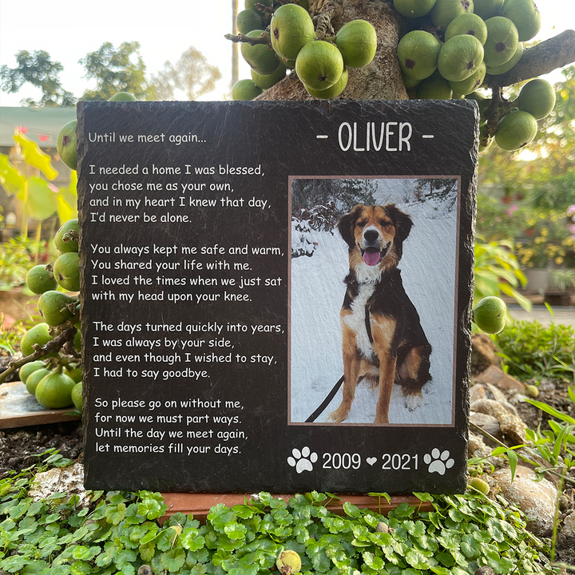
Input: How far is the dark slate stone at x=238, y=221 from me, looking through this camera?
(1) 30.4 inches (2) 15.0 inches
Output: (2) 15.0 inches
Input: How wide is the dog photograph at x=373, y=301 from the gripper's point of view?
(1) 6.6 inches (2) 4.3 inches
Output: (2) 4.3 inches
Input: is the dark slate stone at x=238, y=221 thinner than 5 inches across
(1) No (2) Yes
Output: (1) No
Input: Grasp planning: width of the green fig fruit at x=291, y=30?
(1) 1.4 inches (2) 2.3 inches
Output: (1) 1.4 inches
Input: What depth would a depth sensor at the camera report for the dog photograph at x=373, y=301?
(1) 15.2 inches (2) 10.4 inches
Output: (1) 15.2 inches
